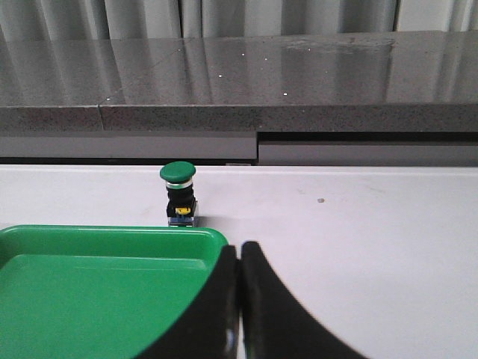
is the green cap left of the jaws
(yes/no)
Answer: Yes
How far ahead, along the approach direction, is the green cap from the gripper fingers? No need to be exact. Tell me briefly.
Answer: 266 millimeters along the approach axis.
